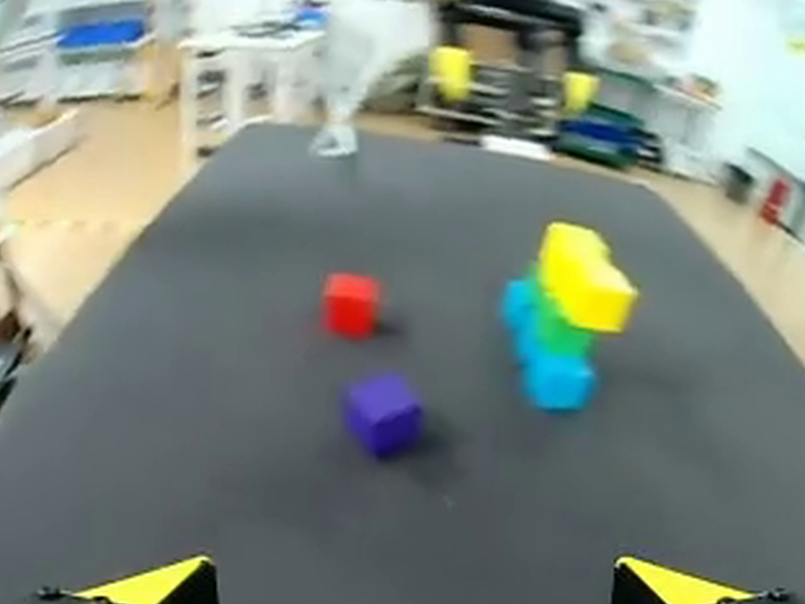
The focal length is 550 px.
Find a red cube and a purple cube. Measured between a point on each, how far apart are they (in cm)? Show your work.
Red cube: at (352, 292), depth ~ 36.7 cm
Purple cube: at (380, 406), depth ~ 28.6 cm
Offset in the image plane ~ 7.8 cm
Depth offset = 36.7 - 28.6 = 8.1 cm
Distance = sqrt(offset in the image plane**2 + depth offset**2) = sqrt(7.8**2 + 8.1**2) = 11.2 cm
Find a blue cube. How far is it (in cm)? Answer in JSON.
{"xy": [558, 383], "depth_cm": 34.3}
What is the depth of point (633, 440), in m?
0.35
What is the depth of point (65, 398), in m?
0.28
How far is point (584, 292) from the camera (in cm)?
32.0
